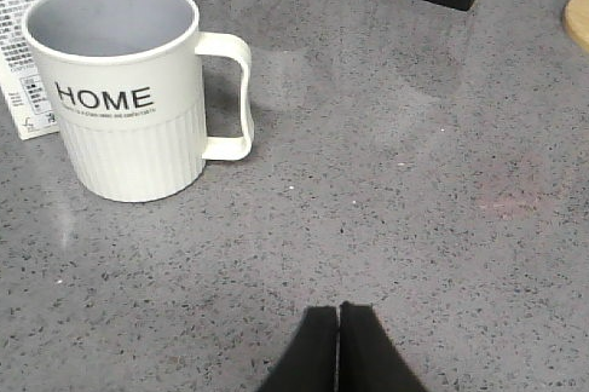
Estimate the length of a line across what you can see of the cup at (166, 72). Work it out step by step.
Physical span ≈ 10.3 cm
Edge pixels: (54, 114), (245, 43)
Span in the image = √((245 - 54)² + (114 - 43)²) = 204 px
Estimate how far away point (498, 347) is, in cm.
29.3
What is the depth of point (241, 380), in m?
0.271
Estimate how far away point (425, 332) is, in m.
0.295
